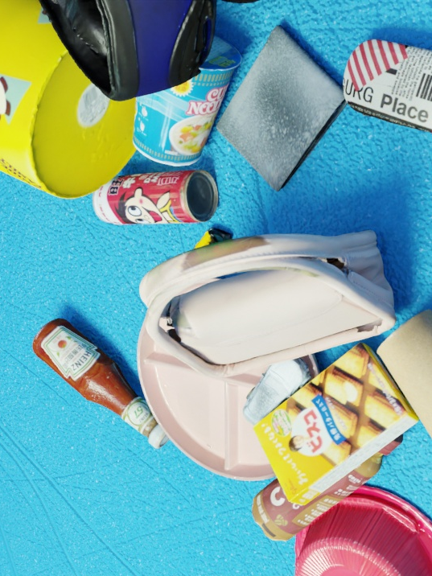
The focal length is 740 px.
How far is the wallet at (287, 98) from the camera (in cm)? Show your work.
Opposite edges: (315, 61), (243, 156)
Physical size ≈ 11.1 cm
Apparent size = √((315 − 243)² + (156 − 61)²) = 119 px
Distance = focal length × physical size / apparent size = 740 × 11.1 / 119 = 69.0 cm
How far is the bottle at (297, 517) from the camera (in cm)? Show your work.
Opposite edges: (267, 536), (402, 435)
Physical size ≈ 16.7 cm
Apparent size = √((402 − 267)² + (536 − 435)²) = 169 px
Distance = focal length × physical size / apparent size = 740 × 16.7 / 169 = 73.1 cm
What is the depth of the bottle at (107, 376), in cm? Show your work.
Opposite edges: (41, 328), (167, 438)
Physical size ≈ 20.2 cm
Apparent size = √((167 − 41)² + (438 − 328)²) = 167 px
Distance = focal length × physical size / apparent size = 740 × 20.2 / 167 = 89.5 cm
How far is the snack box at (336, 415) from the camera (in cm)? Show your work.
Opposite edges: (273, 471), (393, 381)
Physical size ≈ 14.0 cm
Apparent size = √((393 − 273)² + (471 − 381)²) = 150 px
Distance = focal length × physical size / apparent size = 740 × 14.0 / 150 = 69.1 cm
